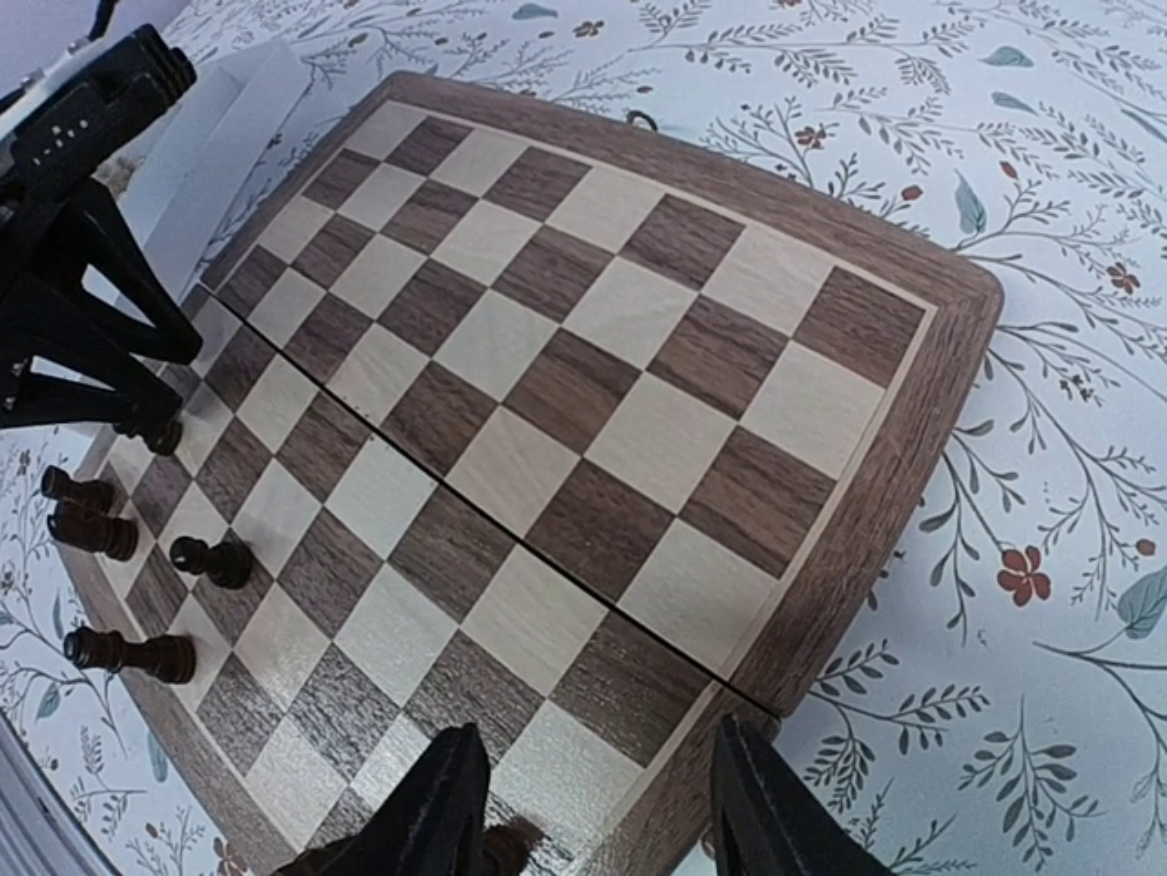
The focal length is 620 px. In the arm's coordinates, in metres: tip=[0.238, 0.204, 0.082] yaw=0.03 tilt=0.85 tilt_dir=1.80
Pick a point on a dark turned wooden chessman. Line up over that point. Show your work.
Dark turned wooden chessman: at (225, 564)
Going straight down, the gripper lands at: (641, 727)
Error right in the picture: about -0.129 m
Error up in the picture: about 0.043 m
Picture right, in the arm's axes = (cos(yaw), sin(yaw)) = (cos(0.03), sin(0.03)) = (1.000, 0.030)
Picture up, in the arm's axes = (-sin(yaw), cos(yaw)) = (-0.030, 1.000)
Move = error right * picture right + error up * picture up = -0.129 * (1.000, 0.030) + 0.043 * (-0.030, 1.000) = (-0.130, 0.039) m
New position = tip + move = (0.238, 0.204) + (-0.130, 0.039) = (0.108, 0.243) m
Length of the move = sqrt((-0.130)^2 + 0.039^2) = 0.136 m
Lined up before the move (within 0.02 m)? 0.136 >= 0.02, so no
